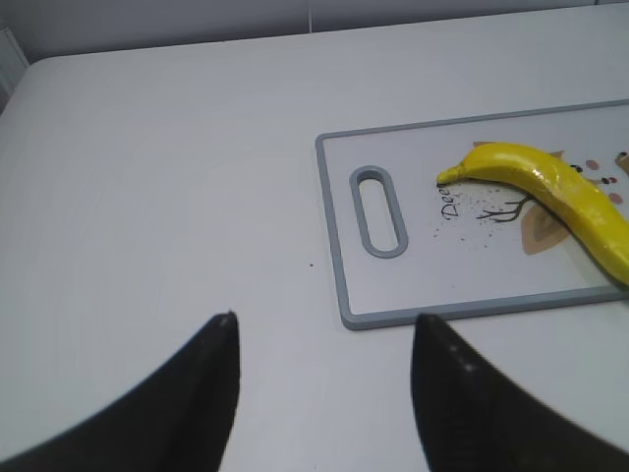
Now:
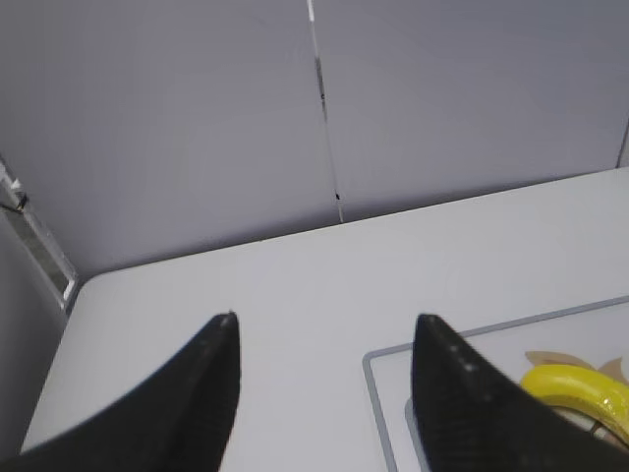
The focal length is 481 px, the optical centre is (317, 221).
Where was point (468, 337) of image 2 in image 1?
[421, 129]
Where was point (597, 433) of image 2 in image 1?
[524, 205]
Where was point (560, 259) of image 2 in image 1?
[522, 73]
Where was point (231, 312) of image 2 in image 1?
[186, 97]
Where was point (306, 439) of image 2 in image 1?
[252, 199]
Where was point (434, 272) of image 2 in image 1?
[398, 77]
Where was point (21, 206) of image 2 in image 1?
out of view
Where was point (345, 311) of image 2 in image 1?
[304, 104]
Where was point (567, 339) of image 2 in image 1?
[514, 134]
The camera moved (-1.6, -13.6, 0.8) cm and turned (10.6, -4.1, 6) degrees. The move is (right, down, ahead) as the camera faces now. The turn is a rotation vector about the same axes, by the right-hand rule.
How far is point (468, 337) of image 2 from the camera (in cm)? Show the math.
Match in image 1: (421, 129)
Lens distortion: small
Corrected for the turn = (421, 129) rotated by (-10.6, 4.1, -6) degrees = (450, 206)
Shift in y = 206 - 337 = -131 px
Pixels from centre = 206 - 221 = -15 px
Depth = (focal length * move down - pixels from centre * move ahead) / shift = (481 * (-13.6) - (-15) * 0.8) / (-131) = (-6541.6 - (-12)) / (-131) = -6529.6 / (-131) = 49.8 cm
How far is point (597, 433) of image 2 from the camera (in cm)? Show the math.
Match in image 1: (524, 205)
Lens distortion: small
Corrected for the turn = (524, 205) rotated by (-10.6, 4.1, -6) degrees = (570, 271)
Shift in y = 271 - 433 = -162 px
Pixels from centre = 271 - 221 = 50 px
Depth = (focal length * move down - pixels from centre * move ahead) / shift = (481 * (-13.6) - 50 * 0.8) / (-162) = (-6541.6 - 40) / (-162) = -6581.6 / (-162) = 40.6 cm
